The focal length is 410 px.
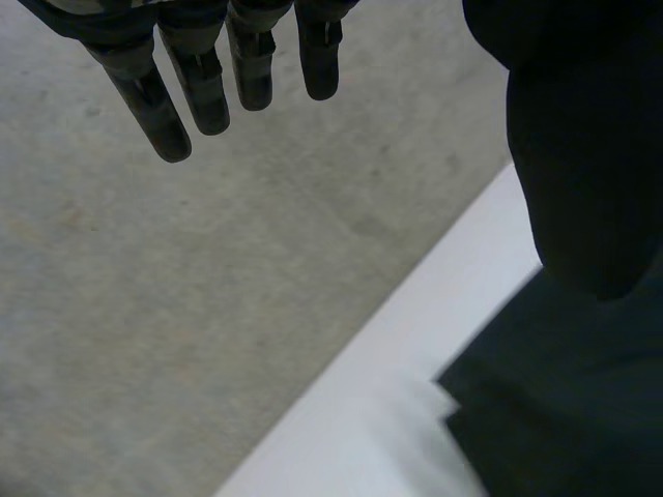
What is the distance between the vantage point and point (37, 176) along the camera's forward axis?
528 millimetres

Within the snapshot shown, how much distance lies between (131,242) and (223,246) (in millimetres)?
123

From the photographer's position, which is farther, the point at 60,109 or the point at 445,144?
the point at 445,144

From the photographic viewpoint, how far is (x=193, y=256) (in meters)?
0.573

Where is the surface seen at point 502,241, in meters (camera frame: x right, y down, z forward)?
(0.203, -0.012, 0.484)

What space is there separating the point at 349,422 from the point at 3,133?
0.563 meters

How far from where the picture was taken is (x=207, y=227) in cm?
57.8

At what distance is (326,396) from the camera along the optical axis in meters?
0.541

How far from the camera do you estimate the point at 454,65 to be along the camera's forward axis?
2.191 feet

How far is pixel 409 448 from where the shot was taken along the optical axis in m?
0.335

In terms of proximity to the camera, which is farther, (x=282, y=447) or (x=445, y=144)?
(x=445, y=144)

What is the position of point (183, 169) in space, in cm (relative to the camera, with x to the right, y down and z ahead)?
(-20.9, -11.6, 57.1)

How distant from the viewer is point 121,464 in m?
0.551

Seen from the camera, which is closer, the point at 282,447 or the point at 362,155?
the point at 282,447

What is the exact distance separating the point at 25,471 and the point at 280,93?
61.7 cm

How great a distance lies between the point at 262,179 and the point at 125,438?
0.407 meters

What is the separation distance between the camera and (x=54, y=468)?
0.532m

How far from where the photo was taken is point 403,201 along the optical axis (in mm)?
648

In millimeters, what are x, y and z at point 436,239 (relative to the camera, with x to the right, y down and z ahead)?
(169, -20, 660)

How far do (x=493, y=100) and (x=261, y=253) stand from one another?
0.465 metres

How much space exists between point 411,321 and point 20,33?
62.6 centimetres
